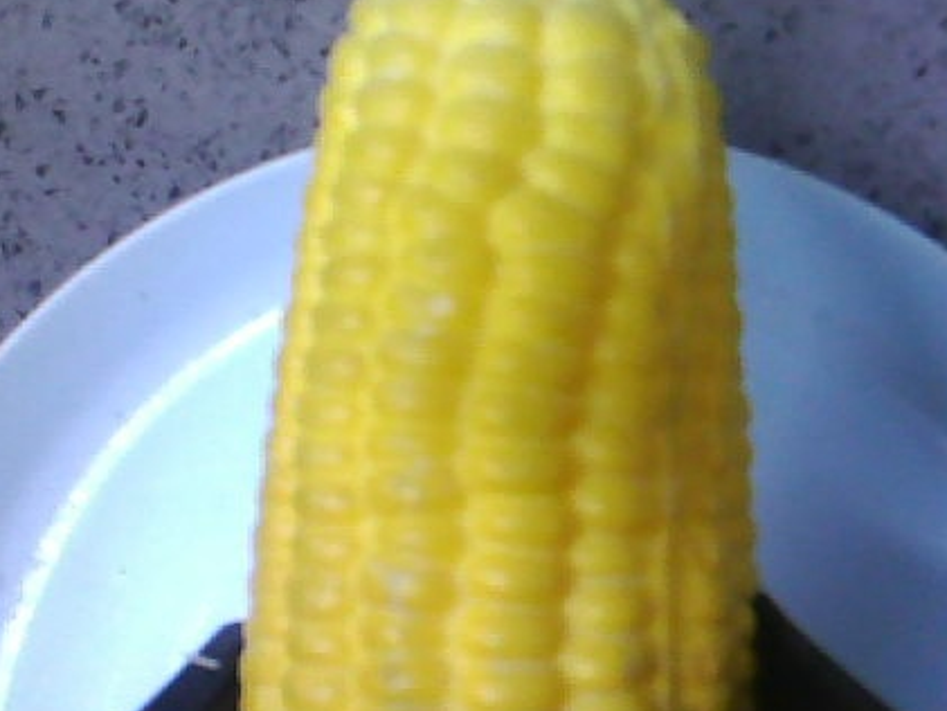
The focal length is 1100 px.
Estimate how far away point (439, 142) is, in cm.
9.2
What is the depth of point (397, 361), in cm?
8.9
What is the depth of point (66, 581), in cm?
17.2
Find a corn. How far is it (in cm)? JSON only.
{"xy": [498, 660], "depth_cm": 8.5}
